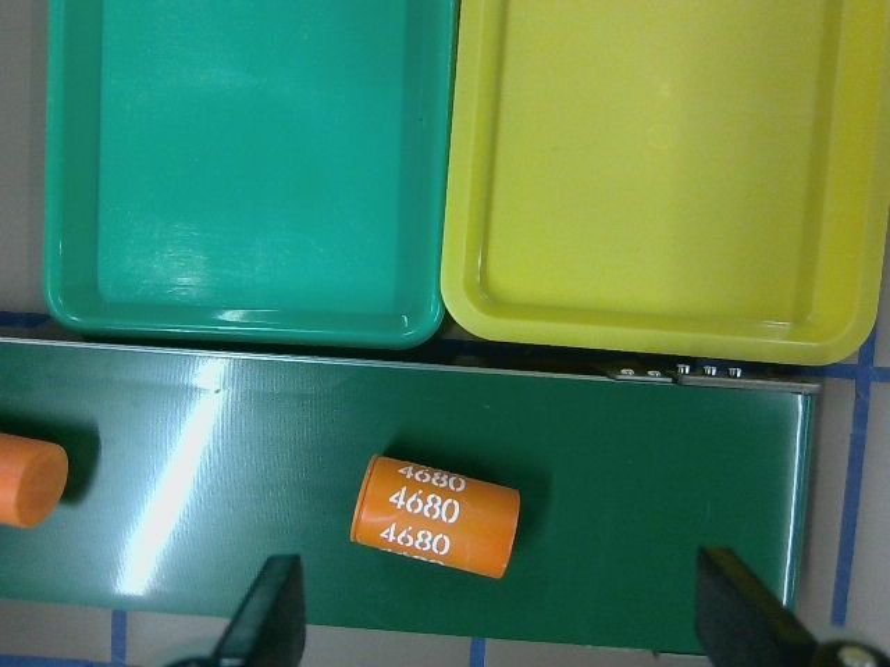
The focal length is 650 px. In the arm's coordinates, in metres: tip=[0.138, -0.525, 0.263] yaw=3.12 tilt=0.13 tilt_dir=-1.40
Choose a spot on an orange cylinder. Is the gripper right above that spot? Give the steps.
Orange cylinder: pixel (422, 513)
Spot straight below the gripper: (480, 441)
Offset right in the image ≈ -0.031 m
Offset up in the image ≈ -0.032 m
Image right, in the arm's axes = (cos(yaw), sin(yaw)) = (cos(3.12), sin(3.12)) = (-1.000, 0.022)
Image up, in the arm's axes = (-sin(yaw), cos(yaw)) = (-0.022, -1.000)
Move = offset right · image right + offset up · image up = -0.031 · (-1.000, 0.022) + (-0.032) · (-0.022, -1.000) = (0.032, 0.031) m
New position = tip + move = (0.138, -0.525) + (0.032, 0.031) = (0.170, -0.494) m
Distance to move = √(0.032² + 0.031²) = 0.045 m
Lined up (within 0.02 m)? 0.045 ≥ 0.02, so no
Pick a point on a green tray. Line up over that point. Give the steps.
Green tray: pixel (248, 152)
Spot straight below the gripper: (480, 441)
Offset right in the image ≈ -0.145 m
Offset up in the image ≈ 0.183 m
Image right, in the arm's axes = (cos(yaw), sin(yaw)) = (cos(3.12), sin(3.12)) = (-1.000, 0.022)
Image up, in the arm's axes = (-sin(yaw), cos(yaw)) = (-0.022, -1.000)
Move = offset right · image right + offset up · image up = -0.145 · (-1.000, 0.022) + 0.183 · (-0.022, -1.000) = (0.141, -0.186) m
New position = tip + move = (0.138, -0.525) + (0.141, -0.186) = (0.279, -0.711) m
Distance to move = √(0.141² + (-0.186)²) = 0.233 m
Lined up to begin with (within 0.02 m)? 0.233 ≥ 0.02, so no
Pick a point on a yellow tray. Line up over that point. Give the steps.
Yellow tray: pixel (669, 173)
Spot straight below the gripper: (480, 441)
Offset right in the image ≈ 0.126 m
Offset up in the image ≈ 0.161 m
Image right, in the arm's axes = (cos(yaw), sin(yaw)) = (cos(3.12), sin(3.12)) = (-1.000, 0.022)
Image up, in the arm's axes = (-sin(yaw), cos(yaw)) = (-0.022, -1.000)
Move = offset right · image right + offset up · image up = 0.126 · (-1.000, 0.022) + 0.161 · (-0.022, -1.000) = (-0.130, -0.158) m
New position = tip + move = (0.138, -0.525) + (-0.130, -0.158) = (0.008, -0.683) m
Distance to move = √((-0.130)² + (-0.158)²) = 0.205 m
Lined up to begin with (within 0.02 m)? 0.205 ≥ 0.02, so no
